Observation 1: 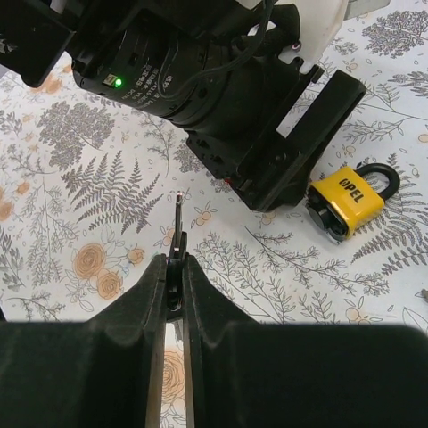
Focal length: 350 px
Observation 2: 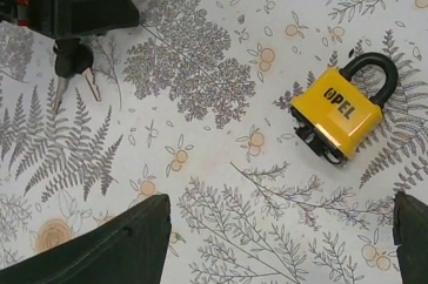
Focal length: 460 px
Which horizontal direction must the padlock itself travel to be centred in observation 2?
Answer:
Left
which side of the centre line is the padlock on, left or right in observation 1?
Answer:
Right
